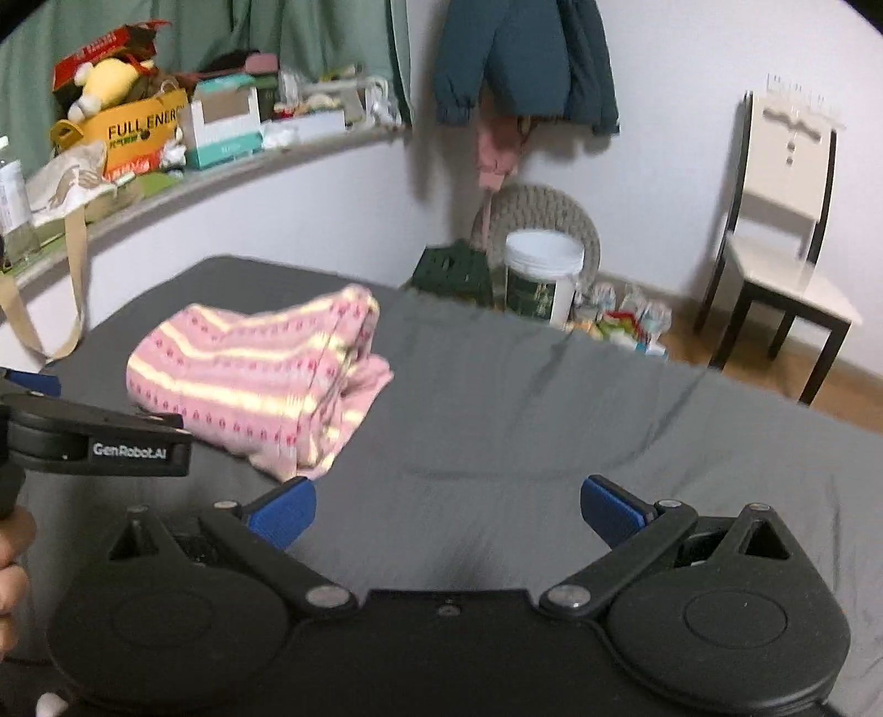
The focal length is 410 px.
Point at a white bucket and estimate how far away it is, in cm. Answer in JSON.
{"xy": [544, 262], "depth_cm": 110.0}
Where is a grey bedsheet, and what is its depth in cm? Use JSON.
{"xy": [455, 486], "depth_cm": 28.1}
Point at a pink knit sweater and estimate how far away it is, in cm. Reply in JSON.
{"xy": [280, 389], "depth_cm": 26.9}
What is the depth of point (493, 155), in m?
1.044
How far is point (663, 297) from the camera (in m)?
1.367
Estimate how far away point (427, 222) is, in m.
1.360
